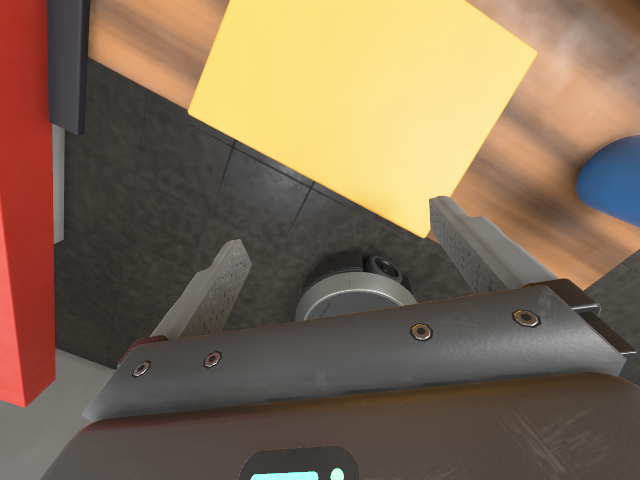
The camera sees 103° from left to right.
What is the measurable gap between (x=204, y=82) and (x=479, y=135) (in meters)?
0.18

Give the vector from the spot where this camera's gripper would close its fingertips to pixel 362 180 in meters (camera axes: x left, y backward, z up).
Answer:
(-0.022, -0.027, 0.038)

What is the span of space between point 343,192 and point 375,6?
4.45 inches

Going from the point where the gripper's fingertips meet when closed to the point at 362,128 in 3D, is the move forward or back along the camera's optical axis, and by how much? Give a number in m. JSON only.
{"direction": "forward", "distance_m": 0.020}

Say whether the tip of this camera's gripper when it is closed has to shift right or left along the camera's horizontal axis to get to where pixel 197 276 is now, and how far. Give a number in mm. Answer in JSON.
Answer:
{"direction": "left", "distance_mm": 69}

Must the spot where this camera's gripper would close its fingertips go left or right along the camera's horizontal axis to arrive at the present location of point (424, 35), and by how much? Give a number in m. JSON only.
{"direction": "right", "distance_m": 0.058}

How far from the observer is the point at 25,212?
0.30 metres

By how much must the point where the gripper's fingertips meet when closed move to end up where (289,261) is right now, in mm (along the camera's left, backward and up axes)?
(157, -1104, -109)

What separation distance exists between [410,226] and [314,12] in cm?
15.0

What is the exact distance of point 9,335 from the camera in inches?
14.65

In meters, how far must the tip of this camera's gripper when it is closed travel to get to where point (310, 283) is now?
0.96

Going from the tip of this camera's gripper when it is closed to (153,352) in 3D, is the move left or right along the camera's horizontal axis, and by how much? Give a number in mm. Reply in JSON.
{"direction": "left", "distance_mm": 54}

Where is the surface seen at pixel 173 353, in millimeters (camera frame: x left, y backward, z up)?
(40, -69, -31)

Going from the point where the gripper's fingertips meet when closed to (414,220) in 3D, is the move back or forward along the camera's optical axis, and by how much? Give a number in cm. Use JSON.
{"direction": "forward", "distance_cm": 3.6}

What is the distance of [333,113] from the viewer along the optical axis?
0.17 m

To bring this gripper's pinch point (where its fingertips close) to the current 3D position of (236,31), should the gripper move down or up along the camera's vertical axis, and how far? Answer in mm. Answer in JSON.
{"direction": "up", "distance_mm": 123}

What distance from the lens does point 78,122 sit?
0.28 meters

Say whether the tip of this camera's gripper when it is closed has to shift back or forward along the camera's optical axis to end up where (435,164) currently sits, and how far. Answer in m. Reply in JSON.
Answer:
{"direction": "forward", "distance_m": 0.027}

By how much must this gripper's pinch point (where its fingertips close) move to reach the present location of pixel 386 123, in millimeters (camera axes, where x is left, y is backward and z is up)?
(-37, -20, 75)

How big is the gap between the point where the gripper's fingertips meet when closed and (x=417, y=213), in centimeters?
7.4
